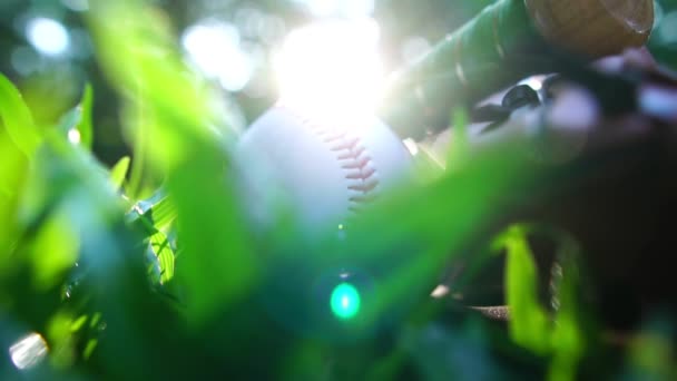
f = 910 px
Question: Actual length of the white leather baseball at (315, 167), please. Answer in cm.
Answer: That's around 7.0 centimetres.

Question: How far does the camera sit from the white leather baseball at (315, 167), in cm?
Answer: Roughly 38.5 centimetres.

